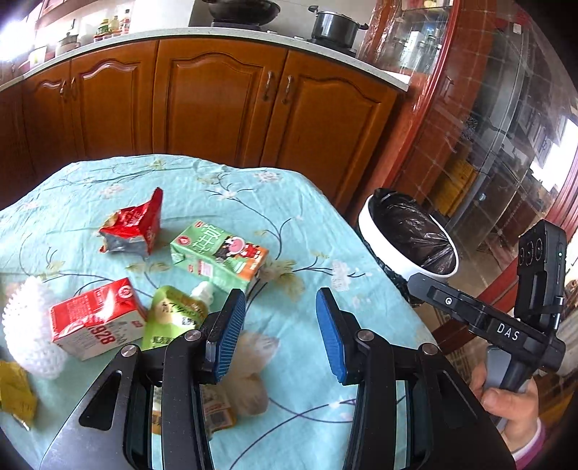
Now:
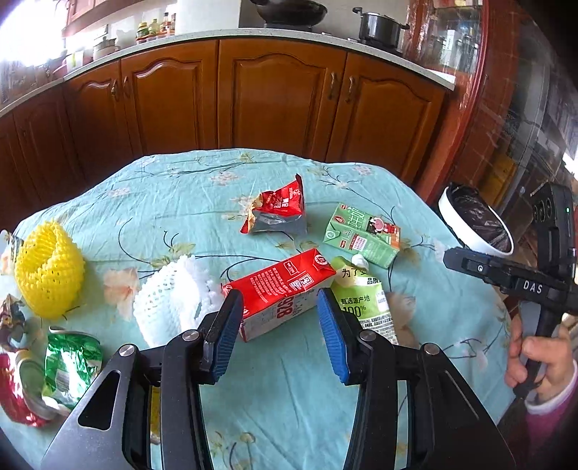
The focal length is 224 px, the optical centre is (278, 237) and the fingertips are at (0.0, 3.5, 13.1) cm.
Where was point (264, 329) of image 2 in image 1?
[92, 353]
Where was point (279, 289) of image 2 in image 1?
[86, 318]
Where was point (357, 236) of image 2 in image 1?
[201, 261]
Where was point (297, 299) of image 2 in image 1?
[113, 329]
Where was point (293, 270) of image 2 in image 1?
[101, 299]
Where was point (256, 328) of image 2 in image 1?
[80, 350]
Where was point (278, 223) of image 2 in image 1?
[121, 244]
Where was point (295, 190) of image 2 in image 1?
[147, 207]
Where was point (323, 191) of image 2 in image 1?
[202, 203]
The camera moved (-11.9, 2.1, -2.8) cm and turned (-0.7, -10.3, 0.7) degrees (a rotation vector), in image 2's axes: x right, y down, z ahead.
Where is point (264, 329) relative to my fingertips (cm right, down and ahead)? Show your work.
Same point in image 1: (92, 353)
Lens distortion: too large to triangulate
Depth ~ 17.0 cm
Right of the camera ~ -1.1 cm
Down from the camera ~ 7.4 cm
From the fingertips = (right, down, depth) - fingertips = (-1.1, 7.4, 17.0) - (0.0, 3.5, 13.1) = (-1.1, 3.9, 3.9) cm
Would closing now pinch that exact spot? no
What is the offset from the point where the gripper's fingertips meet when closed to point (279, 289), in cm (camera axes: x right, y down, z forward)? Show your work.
Same point in image 1: (86, 318)
Lens distortion: too large to triangulate
Depth ~ 15.9 cm
Right of the camera = (x - centre x) * depth / focal length = (279 - 278) * 15.9 / 224 = 0.1 cm
Down from the camera = (y - centre y) * depth / focal length = (289 - 237) * 15.9 / 224 = 3.7 cm
From the fingertips = (right, down, depth) - fingertips = (0.1, 3.7, 15.9) - (0.0, 3.5, 13.1) = (0.1, 0.2, 2.8) cm
Would closing now pinch that exact spot? no
